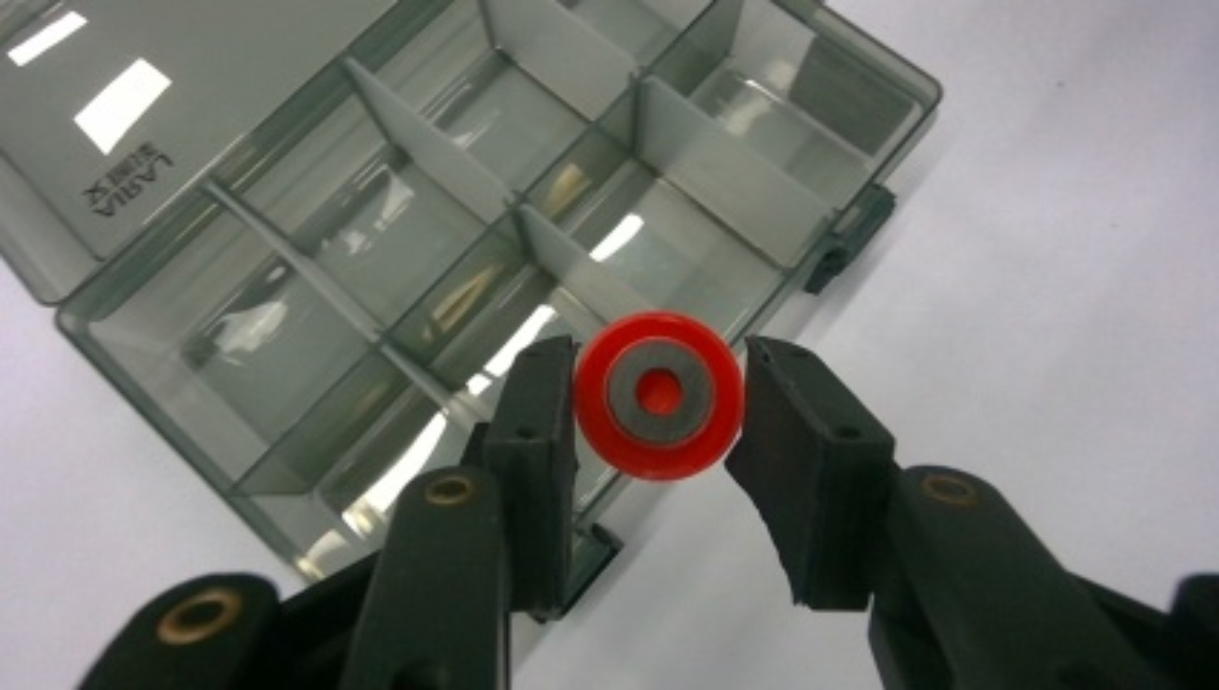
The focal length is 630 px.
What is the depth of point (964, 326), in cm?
19.2
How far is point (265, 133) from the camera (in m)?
0.164
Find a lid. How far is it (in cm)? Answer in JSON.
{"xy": [142, 81], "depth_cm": 20.9}
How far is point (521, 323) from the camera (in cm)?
19.1
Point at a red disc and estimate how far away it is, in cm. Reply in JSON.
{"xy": [662, 461], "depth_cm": 9.5}
